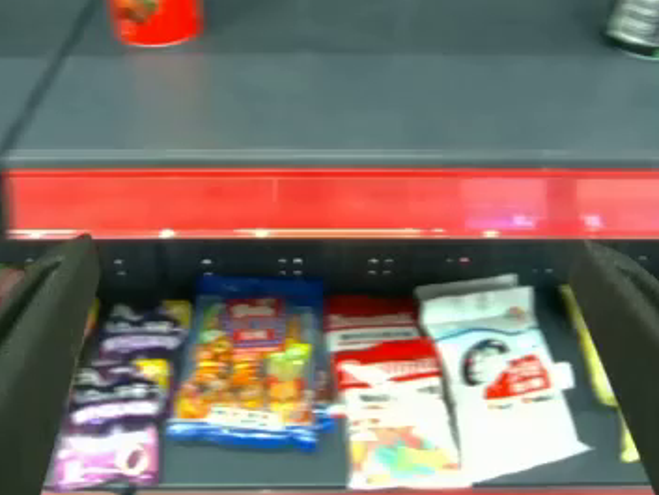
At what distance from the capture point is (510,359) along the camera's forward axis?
0.72m

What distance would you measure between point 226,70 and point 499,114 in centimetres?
19.1

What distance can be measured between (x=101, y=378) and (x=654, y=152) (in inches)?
24.01

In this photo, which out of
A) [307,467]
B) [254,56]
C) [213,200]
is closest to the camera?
[213,200]

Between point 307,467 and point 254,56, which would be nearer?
point 254,56

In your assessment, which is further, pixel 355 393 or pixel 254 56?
pixel 355 393

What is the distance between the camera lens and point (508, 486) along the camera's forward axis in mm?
658

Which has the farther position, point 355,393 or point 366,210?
point 355,393

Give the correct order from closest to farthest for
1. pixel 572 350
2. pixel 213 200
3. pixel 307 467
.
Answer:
pixel 213 200
pixel 307 467
pixel 572 350

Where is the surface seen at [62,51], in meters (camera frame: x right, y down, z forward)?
(-0.205, -0.149, 0.464)

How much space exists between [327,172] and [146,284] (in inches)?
21.08

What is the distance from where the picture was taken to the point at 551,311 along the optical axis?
840 millimetres

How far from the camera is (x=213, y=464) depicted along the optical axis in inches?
25.34

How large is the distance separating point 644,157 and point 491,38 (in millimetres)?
177

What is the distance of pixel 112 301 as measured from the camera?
2.648ft

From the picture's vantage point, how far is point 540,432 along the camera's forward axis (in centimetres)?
68.1

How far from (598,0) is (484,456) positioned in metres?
0.46

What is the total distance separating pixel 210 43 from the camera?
1.561 ft

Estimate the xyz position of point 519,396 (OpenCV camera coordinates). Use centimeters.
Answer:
(21.3, 16.9, 69.5)

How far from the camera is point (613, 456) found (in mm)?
689

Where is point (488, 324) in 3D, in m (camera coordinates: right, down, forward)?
(0.190, 0.094, 0.750)

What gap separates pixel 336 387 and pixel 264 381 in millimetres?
84

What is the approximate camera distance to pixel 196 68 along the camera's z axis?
44.5cm
